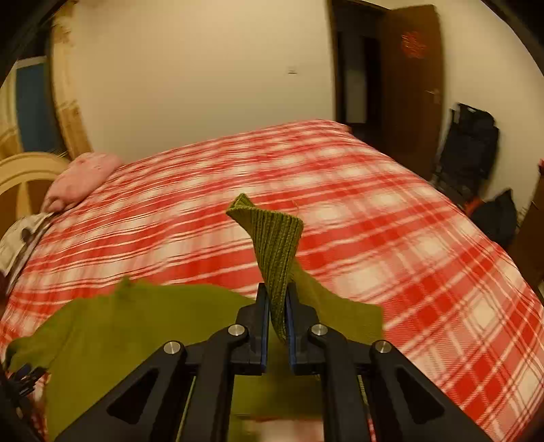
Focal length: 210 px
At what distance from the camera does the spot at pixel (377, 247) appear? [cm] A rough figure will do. Roughly 33 centimeters
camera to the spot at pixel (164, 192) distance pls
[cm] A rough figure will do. Roughly 59 centimeters
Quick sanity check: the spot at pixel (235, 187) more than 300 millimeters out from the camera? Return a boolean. True
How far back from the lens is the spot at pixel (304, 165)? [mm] Roughly 616 millimeters
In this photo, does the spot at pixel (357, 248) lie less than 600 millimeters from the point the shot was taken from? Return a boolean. True
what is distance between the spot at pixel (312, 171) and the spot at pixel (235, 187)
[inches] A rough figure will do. Roughly 9 inches
